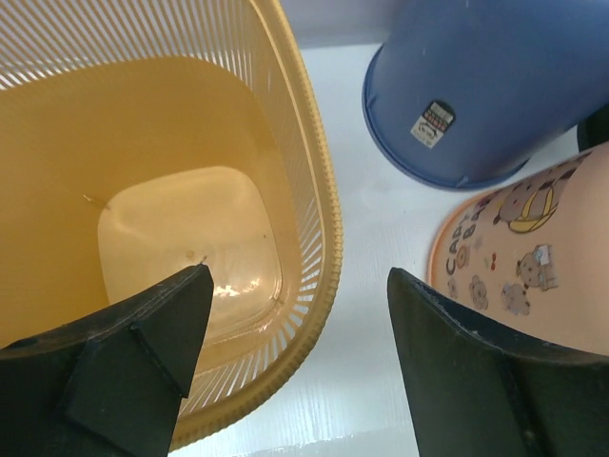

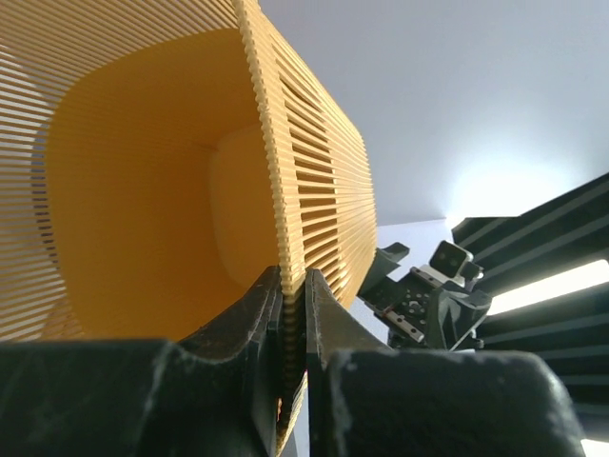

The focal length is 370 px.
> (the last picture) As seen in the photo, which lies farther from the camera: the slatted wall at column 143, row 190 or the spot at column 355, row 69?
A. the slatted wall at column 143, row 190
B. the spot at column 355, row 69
B.
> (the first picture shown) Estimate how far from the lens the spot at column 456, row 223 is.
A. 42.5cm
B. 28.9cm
A.
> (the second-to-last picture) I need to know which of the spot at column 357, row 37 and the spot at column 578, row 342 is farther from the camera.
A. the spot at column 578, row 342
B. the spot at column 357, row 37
B.
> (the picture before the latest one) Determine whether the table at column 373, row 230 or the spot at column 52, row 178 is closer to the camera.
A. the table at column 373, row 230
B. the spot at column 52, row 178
B.
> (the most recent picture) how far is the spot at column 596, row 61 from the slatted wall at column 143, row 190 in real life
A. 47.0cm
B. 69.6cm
B.
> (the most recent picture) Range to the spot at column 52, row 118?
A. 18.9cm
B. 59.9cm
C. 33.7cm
A.
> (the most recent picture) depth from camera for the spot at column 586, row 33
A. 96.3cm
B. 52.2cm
B.
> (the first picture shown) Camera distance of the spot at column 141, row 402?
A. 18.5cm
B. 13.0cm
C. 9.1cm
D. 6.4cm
C.
